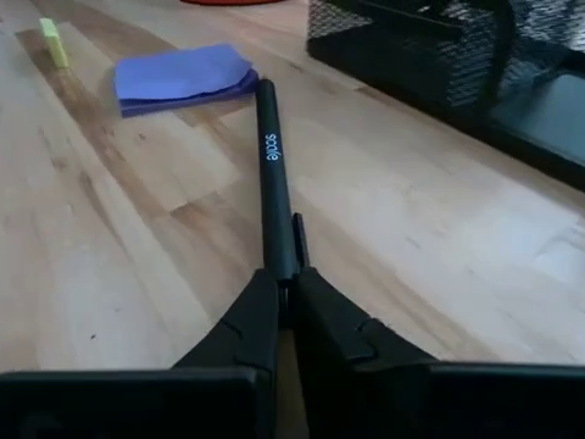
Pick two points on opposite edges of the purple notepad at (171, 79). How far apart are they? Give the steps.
Physical size ≈ 7.3 cm
Edges: (116, 89), (250, 66)
Apparent size = √((250 - 116)² + (89 - 66)²) = 136 px
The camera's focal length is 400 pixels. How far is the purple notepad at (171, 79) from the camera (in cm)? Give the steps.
Depth = focal length × physical size / apparent size = 400 × 7.3 / 136 = 21.5 cm
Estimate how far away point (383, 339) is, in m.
0.067
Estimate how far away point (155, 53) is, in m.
0.260
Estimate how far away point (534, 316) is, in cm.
10.5
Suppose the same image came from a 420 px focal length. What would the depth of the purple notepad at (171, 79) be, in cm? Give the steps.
Depth = focal length × physical size / apparent size = 420 × 7.3 / 136 = 22.5 cm
